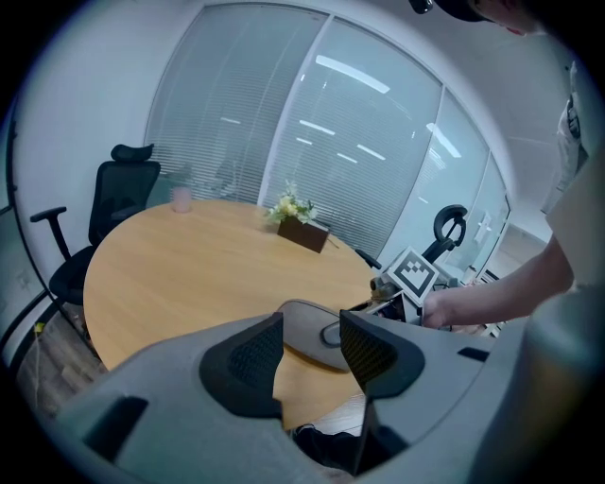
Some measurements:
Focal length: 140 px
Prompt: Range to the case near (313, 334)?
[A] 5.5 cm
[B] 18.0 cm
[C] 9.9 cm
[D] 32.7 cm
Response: B

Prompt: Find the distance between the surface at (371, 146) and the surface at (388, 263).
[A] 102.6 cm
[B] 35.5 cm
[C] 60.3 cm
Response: A

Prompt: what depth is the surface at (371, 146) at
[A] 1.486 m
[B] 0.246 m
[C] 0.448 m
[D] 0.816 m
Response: D

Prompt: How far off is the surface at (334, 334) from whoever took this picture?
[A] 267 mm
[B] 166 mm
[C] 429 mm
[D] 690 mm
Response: B

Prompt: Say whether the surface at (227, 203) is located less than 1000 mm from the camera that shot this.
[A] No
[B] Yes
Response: B

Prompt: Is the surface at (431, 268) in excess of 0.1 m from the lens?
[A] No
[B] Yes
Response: B

